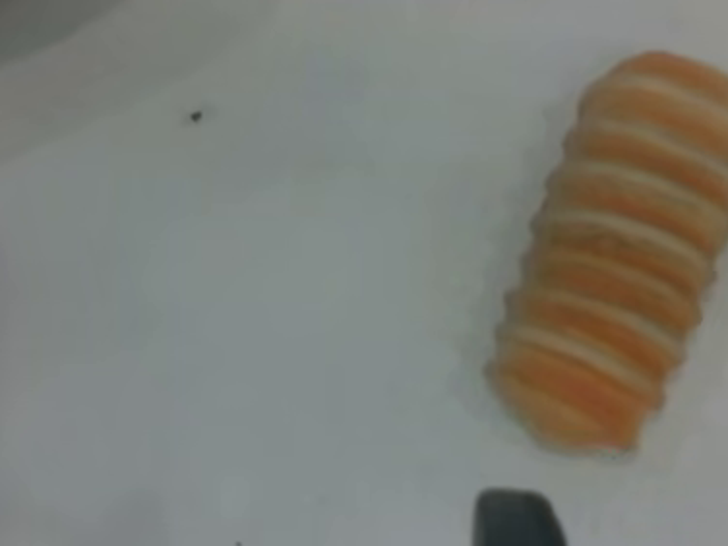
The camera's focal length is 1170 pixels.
Question: Give the pixel coordinates of the bread.
Answer: (626, 273)

